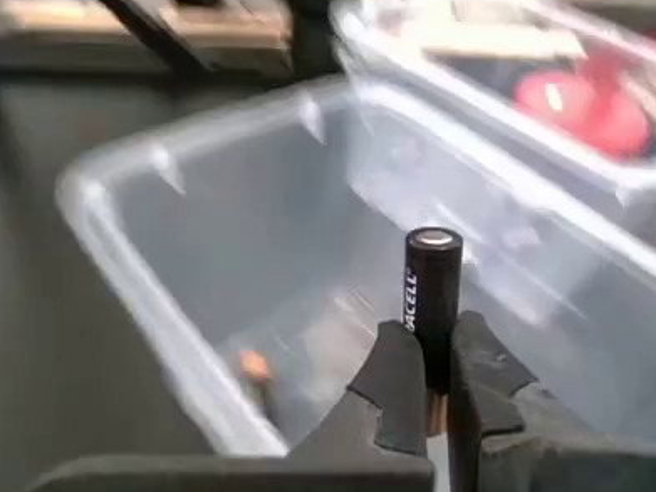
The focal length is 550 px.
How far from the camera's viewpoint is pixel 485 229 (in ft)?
0.952

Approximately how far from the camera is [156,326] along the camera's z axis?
18.4cm

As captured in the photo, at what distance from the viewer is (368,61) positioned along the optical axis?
0.378 meters

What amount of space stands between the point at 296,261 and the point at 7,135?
0.330m

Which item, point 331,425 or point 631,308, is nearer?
point 331,425

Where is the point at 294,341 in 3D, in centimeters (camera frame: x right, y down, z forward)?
(-2.2, 6.4, 36.7)

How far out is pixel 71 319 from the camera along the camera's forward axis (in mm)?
367

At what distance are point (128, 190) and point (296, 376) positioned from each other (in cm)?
15.8

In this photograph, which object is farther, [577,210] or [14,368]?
[14,368]

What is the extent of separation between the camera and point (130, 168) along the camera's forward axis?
253 mm

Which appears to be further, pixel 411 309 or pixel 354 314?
pixel 354 314

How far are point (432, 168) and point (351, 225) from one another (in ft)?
0.278

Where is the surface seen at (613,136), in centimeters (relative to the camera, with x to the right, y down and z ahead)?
(29.9, -11.4, 56.0)

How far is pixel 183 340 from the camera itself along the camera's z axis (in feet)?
0.582

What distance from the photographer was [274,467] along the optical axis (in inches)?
1.39

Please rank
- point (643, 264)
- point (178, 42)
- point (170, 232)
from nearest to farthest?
point (643, 264), point (170, 232), point (178, 42)

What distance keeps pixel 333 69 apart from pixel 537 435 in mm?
587

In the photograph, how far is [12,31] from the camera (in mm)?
600

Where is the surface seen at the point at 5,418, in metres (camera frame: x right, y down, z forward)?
(-0.183, 0.098, 0.314)

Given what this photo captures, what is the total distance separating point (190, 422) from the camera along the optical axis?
321mm

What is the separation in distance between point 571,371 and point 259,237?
7.41 inches

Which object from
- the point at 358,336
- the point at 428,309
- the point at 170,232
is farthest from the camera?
the point at 358,336

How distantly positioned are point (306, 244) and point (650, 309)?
202mm
